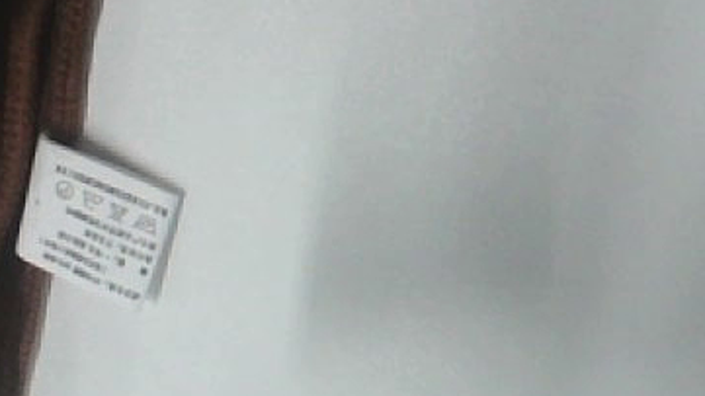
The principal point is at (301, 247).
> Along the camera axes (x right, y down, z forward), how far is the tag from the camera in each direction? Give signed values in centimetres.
[-3.9, -0.5, 18.7]
